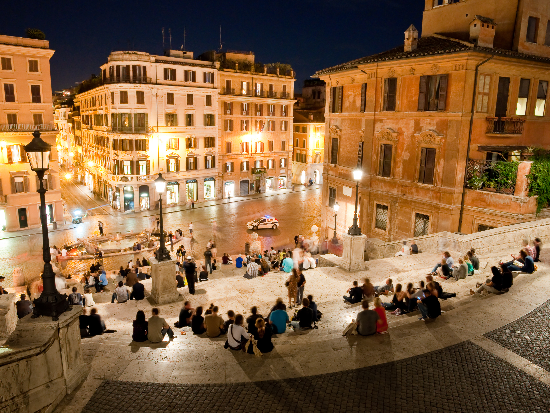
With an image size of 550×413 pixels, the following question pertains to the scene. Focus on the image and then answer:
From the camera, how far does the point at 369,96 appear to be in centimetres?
2346

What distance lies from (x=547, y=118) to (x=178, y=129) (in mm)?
34195

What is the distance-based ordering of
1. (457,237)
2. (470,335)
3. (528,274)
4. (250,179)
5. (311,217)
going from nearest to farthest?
(470,335) < (528,274) < (457,237) < (311,217) < (250,179)

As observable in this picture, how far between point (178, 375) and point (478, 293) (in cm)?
946

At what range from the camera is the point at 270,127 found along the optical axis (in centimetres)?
5278

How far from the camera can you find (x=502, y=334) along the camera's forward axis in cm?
945

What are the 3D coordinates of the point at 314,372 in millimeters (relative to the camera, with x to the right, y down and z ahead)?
(796, 3385, 7946)

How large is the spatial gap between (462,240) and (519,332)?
25.0 feet

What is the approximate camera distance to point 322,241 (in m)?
28.5

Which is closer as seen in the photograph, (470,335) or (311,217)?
(470,335)

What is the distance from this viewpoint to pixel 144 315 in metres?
10.4

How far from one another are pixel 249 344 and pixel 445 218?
1540 centimetres

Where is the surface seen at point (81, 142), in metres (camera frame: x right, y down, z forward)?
(-29.65, -9.79, 59.05)

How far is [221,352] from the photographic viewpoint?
8.80m

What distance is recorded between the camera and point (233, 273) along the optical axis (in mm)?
18209

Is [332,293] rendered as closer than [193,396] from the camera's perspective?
No

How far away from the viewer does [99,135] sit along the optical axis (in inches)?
1798

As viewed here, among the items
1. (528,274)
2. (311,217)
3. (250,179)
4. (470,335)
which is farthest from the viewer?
(250,179)

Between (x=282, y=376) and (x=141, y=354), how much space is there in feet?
10.8

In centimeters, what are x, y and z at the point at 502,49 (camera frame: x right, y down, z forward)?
(1166, -802, 2006)

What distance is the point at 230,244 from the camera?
3083 cm

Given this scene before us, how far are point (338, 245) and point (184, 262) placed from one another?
969 cm
